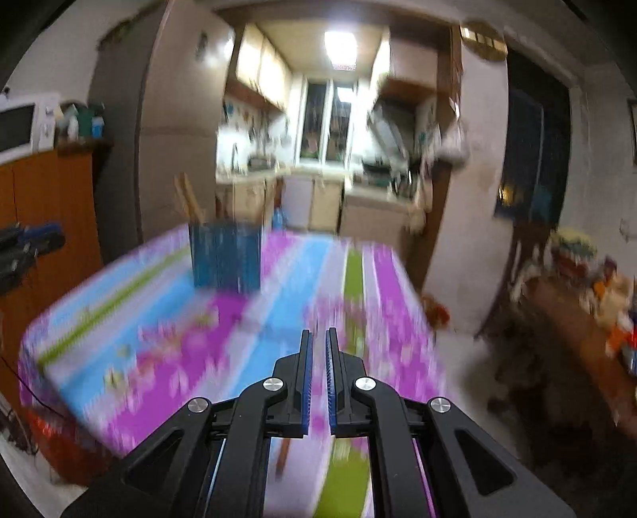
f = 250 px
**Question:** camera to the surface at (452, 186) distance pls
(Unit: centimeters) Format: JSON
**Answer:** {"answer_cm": 117.7}

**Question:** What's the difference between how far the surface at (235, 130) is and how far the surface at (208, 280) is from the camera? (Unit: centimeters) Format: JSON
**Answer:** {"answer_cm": 194.2}

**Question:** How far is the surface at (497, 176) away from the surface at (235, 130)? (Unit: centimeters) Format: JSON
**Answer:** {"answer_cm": 263.4}

